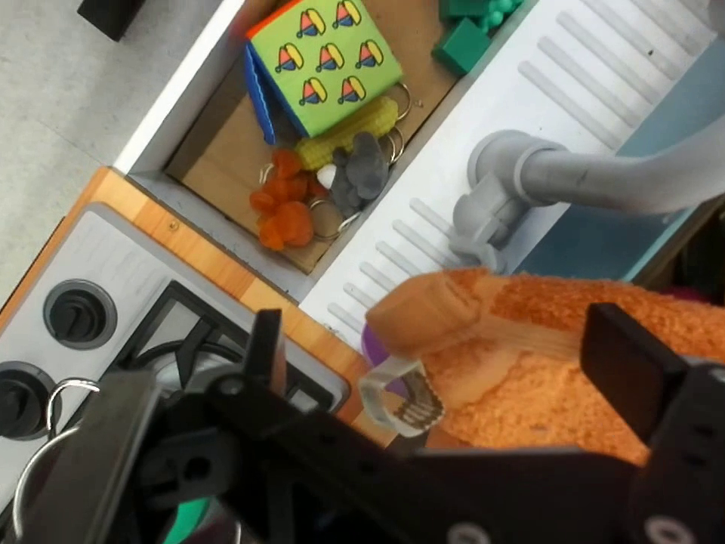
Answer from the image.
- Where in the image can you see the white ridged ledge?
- <439, 166>
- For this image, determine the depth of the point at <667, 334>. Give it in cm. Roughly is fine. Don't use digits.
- nineteen centimetres
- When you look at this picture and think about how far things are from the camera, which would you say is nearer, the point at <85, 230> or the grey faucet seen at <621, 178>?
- the grey faucet seen at <621, 178>
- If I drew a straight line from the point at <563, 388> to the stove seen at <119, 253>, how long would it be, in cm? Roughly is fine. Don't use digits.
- twenty-eight centimetres
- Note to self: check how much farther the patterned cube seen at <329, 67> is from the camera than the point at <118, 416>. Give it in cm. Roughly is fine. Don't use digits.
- twenty-five centimetres
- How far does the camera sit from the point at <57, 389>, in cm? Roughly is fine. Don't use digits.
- thirty-six centimetres
